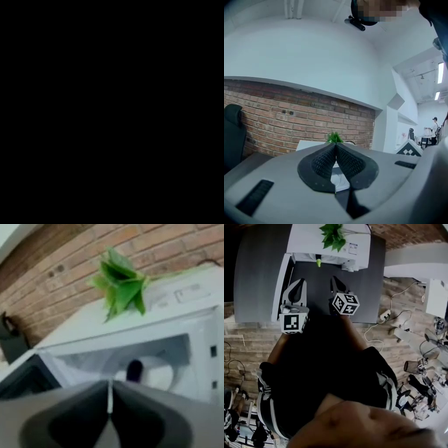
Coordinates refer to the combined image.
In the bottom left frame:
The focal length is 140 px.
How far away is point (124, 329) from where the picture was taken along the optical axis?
0.657 feet

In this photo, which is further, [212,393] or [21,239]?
[21,239]

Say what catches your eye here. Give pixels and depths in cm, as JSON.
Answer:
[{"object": "eggplant", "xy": [131, 370], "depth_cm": 34.4}, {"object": "green plant", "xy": [120, 285], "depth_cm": 23.6}]

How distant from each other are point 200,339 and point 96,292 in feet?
1.617

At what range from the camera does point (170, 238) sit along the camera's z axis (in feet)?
1.291

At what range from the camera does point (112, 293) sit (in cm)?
25.2

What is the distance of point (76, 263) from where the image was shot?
1.785 ft

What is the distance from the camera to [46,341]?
0.305 metres

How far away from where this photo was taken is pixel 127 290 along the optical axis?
22.0 centimetres

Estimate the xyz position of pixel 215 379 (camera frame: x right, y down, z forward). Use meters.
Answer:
(0.174, 0.079, 0.209)

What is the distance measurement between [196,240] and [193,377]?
0.435m

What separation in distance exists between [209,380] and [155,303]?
0.535 feet

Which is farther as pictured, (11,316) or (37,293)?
(11,316)

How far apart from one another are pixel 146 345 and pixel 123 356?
3.35 inches

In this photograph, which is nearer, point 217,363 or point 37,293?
point 217,363

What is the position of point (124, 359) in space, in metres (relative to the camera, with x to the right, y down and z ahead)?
(0.042, 0.080, 0.469)

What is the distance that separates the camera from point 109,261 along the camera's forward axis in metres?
0.232

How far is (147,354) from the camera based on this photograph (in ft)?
1.456
